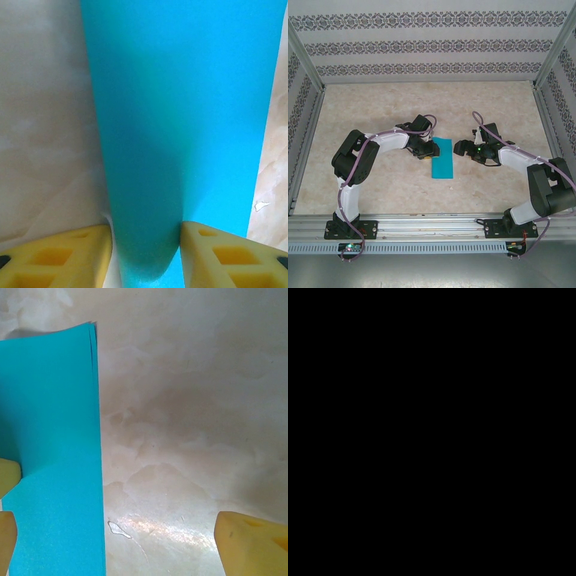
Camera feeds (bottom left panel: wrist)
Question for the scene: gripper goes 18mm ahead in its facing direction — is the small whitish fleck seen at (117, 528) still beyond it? yep
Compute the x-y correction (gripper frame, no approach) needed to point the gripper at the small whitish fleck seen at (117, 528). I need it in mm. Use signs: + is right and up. [1, -43]
